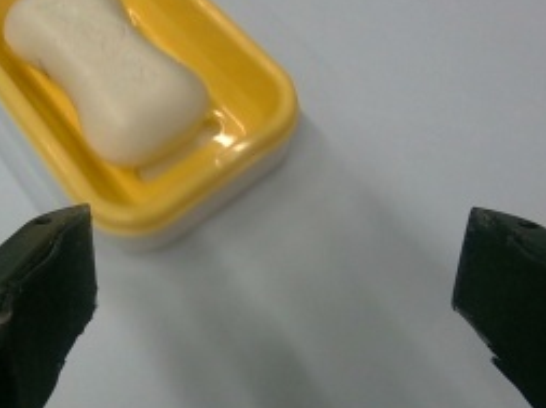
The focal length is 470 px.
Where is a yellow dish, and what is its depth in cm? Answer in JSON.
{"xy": [149, 201], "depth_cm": 15.9}
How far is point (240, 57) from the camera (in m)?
0.191
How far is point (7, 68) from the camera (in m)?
0.196
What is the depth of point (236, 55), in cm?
19.1
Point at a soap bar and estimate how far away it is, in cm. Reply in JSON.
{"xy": [134, 91], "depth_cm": 17.0}
